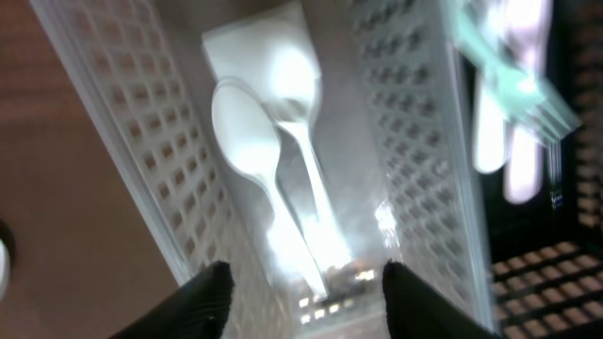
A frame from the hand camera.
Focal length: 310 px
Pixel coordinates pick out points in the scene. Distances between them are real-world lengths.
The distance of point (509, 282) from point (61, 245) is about 30.7cm.
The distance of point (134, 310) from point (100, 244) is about 5.9cm.
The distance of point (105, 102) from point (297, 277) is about 17.5cm.
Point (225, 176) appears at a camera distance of 20.2cm.
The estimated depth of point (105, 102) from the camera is 10.8cm.
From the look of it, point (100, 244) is 21.1cm from the camera.
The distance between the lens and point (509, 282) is 20.4cm.
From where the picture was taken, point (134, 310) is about 22.9cm away.
